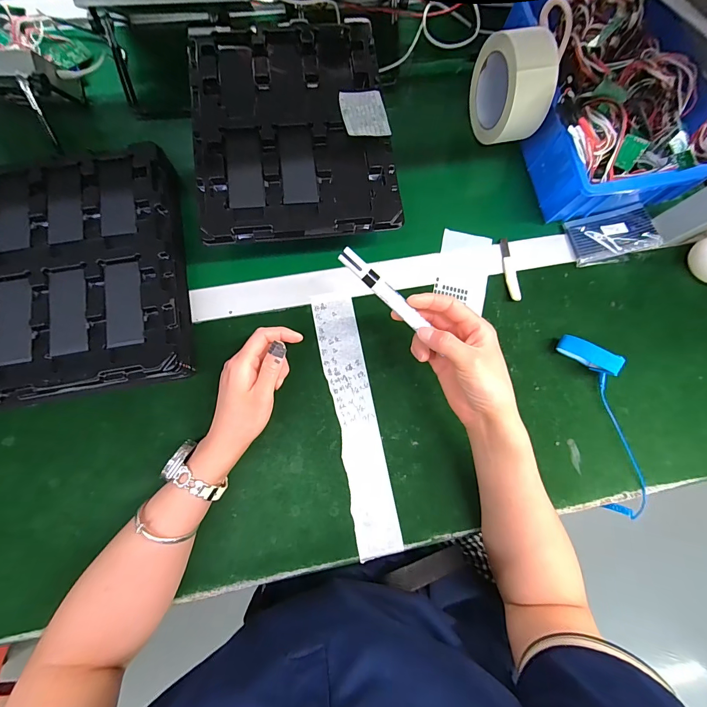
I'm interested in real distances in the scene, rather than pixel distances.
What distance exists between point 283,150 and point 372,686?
47.3cm

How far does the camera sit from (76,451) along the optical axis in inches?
15.03

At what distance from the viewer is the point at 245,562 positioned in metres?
0.370

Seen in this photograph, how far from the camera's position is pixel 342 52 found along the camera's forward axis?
1.352 feet

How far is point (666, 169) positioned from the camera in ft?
1.286

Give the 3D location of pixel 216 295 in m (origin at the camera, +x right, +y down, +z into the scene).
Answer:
(-0.168, -0.071, 0.425)

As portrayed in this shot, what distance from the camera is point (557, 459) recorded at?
0.413 meters

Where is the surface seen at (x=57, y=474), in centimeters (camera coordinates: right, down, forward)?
(-32.3, 13.1, 37.6)

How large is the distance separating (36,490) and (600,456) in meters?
0.638

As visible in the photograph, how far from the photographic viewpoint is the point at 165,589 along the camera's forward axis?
324mm

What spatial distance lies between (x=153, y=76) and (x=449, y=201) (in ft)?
1.579

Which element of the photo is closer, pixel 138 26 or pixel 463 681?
pixel 463 681

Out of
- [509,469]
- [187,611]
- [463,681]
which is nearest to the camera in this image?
[463,681]

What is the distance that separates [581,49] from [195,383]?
59.9 cm

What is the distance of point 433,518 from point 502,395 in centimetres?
17.3

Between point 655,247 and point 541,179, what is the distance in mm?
176

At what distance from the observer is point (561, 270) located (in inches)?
17.85

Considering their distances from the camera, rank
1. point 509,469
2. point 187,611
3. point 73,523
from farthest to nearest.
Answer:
point 187,611
point 73,523
point 509,469

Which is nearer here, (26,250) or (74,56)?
(26,250)

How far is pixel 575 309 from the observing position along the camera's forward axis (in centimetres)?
44.6

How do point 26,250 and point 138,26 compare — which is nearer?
point 26,250

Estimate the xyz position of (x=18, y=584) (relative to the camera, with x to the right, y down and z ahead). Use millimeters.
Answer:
(-341, 235, 352)

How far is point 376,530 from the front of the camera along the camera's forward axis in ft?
1.270
